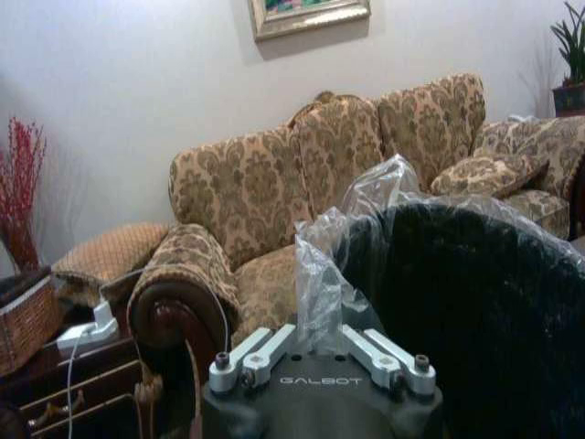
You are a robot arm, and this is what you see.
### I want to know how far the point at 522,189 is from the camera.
approx. 1509 mm

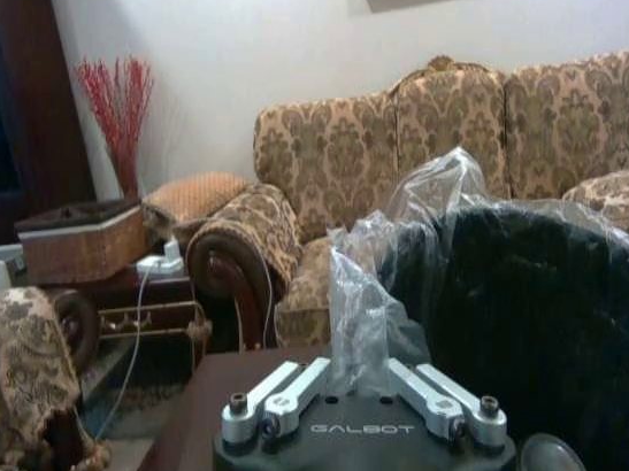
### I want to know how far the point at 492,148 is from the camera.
approx. 1781 mm

